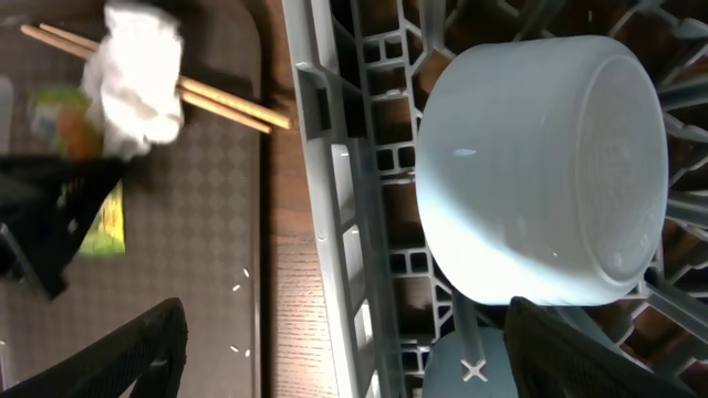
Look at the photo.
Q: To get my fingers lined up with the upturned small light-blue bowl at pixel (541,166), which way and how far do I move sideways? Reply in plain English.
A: 5.9 centimetres to the right or so.
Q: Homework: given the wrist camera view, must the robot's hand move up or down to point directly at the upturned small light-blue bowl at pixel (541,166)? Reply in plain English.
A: In the picture, up.
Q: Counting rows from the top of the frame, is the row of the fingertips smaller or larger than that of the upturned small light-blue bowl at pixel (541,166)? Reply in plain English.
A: The row number is larger for the fingertips.
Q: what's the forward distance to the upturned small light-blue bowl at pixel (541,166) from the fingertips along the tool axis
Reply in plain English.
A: About 3.4 centimetres along the axis.
